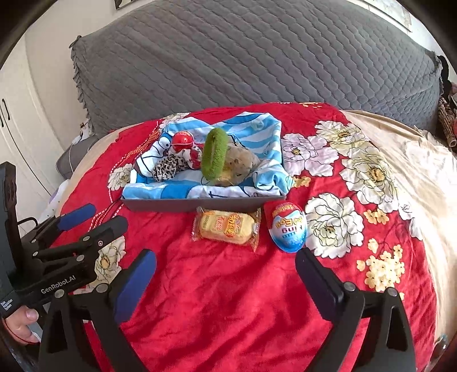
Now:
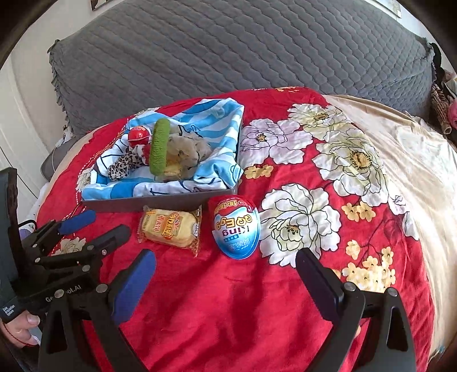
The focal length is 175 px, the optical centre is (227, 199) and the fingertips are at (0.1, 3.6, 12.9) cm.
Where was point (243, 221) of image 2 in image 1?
[298, 221]
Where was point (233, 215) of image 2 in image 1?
[291, 217]
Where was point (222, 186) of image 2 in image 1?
[278, 193]
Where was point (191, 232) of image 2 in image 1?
[251, 230]
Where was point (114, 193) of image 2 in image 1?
[165, 194]
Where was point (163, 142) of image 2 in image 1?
[223, 151]
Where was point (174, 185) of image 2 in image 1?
[235, 190]
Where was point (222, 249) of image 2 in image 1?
[278, 244]
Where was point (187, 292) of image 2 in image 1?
[247, 283]
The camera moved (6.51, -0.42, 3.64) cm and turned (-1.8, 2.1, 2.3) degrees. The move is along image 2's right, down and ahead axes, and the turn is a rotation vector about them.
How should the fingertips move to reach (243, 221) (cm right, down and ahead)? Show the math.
In image 1: (298, 221)
Lens distortion: too large to triangulate
Depth: about 17.1 cm
Right of the camera = (x - centre x) * depth / focal length = (243 - 227) * 17.1 / 175 = 1.6 cm
Down from the camera = (y - centre y) * depth / focal length = (221 - 199) * 17.1 / 175 = 2.1 cm
From the fingertips = (right, down, depth) - fingertips = (1.6, 2.1, 17.1) - (0.1, 3.6, 12.9) = (1.5, -1.5, 4.2) cm
Would closing now pinch that exact spot? no
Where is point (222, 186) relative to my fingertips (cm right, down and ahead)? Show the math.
In image 1: (278, 193)
Lens distortion: small
With the camera's turn undone = (278, 193) rotated by (1.8, -2.1, -2.3) degrees = (271, 186)
Parallax in x = 271 - 222 = 49 px
Pixels from centre = 271 - 227 = 44 px
Depth = (focal length * move right - pixels from centre * move ahead) / parallax = (175 * 6.51 - 44 * 3.64) / 49 = (1139.25 - 160.16) / 49 = 979.09 / 49 = 20.0 cm
Right of the camera = (x - centre x) * depth / focal length = (222 - 227) * 20.0 / 175 = -0.6 cm
Down from the camera = (y - centre y) * depth / focal length = (186 - 199) * 20.0 / 175 = -1.5 cm
From the fingertips = (right, down, depth) - fingertips = (-0.6, -1.5, 20.0) - (0.1, 3.6, 12.9) = (-0.7, -5.1, 7.1) cm
Would closing now pinch that exact spot? no
